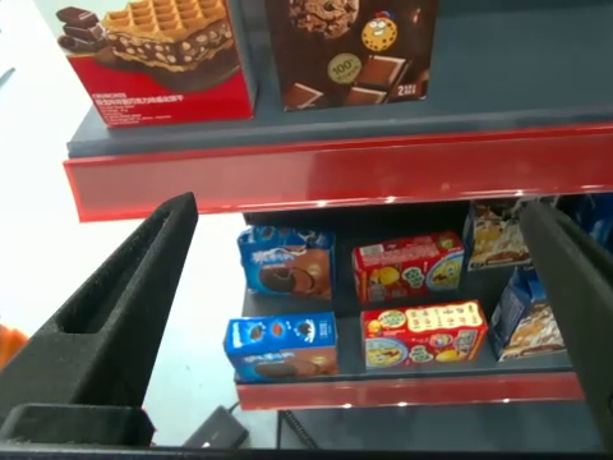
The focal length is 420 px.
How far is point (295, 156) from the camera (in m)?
0.240
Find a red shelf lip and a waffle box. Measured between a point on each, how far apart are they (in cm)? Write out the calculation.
Red shelf lip: at (608, 157), depth ≈ 23.6 cm
Waffle box: at (156, 51), depth ≈ 22.1 cm
Difference across the image ≈ 25.8 cm
Depth difference = 23.6 - 22.1 = 1.5 cm
Distance = √(difference across the image² + depth difference²) = √(25.8² + 1.5²) = 25.8 cm
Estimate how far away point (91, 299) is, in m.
0.087
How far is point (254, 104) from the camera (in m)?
0.260
